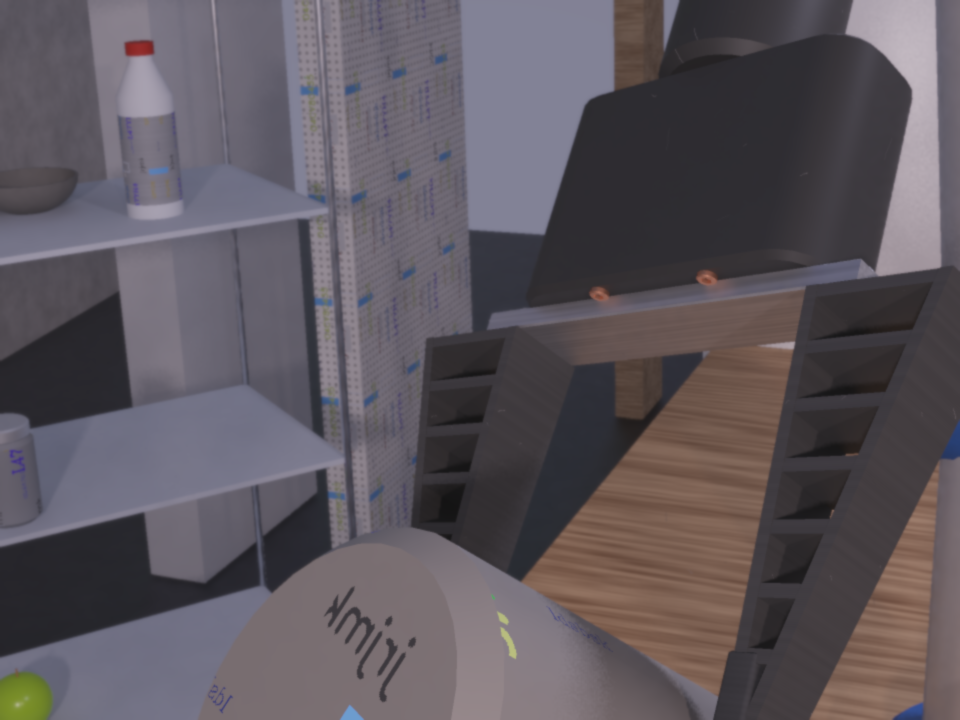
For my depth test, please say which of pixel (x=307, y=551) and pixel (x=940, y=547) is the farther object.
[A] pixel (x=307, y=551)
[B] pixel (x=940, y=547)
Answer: A
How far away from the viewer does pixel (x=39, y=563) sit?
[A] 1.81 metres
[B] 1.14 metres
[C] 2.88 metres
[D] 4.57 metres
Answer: C
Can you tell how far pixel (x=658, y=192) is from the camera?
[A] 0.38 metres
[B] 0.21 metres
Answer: A
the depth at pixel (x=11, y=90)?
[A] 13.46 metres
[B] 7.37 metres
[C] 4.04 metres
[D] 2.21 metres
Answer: C
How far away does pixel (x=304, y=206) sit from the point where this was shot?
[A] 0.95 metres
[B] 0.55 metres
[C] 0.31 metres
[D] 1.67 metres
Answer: D
